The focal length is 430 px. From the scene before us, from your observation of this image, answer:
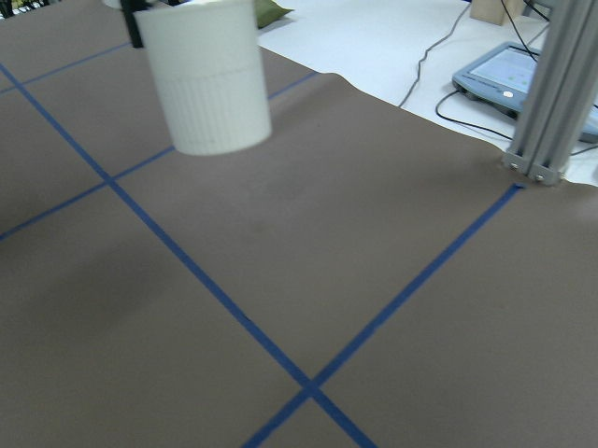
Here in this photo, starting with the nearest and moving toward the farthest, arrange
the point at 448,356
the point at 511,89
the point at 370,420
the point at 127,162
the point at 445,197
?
1. the point at 370,420
2. the point at 448,356
3. the point at 445,197
4. the point at 127,162
5. the point at 511,89

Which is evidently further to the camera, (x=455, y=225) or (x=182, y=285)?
(x=455, y=225)

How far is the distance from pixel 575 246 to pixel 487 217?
9.1 cm

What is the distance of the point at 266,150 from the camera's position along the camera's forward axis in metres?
0.618

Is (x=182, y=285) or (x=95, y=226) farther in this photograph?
(x=95, y=226)

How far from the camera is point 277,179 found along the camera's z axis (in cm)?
57.2

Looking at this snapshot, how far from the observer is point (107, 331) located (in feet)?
1.400

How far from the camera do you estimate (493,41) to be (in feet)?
3.350

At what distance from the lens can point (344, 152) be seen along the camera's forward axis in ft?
1.972

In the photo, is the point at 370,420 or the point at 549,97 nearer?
the point at 370,420

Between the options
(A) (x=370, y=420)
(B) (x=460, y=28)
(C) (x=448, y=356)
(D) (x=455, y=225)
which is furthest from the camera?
(B) (x=460, y=28)

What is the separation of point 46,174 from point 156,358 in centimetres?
37.1

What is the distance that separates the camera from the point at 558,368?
368 mm

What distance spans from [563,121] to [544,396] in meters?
0.288

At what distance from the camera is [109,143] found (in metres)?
0.660

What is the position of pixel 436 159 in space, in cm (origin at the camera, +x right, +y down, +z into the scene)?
(18.2, -8.5, 57.6)

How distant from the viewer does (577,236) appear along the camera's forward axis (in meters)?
0.465

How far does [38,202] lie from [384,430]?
0.513 metres

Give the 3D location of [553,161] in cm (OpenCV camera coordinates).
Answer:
(29.2, -7.1, 49.8)

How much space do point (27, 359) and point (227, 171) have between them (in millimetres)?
314

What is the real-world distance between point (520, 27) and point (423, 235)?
84.8cm

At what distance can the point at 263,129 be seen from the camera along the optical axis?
398 millimetres

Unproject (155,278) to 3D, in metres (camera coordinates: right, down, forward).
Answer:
(-0.157, 0.061, 0.469)
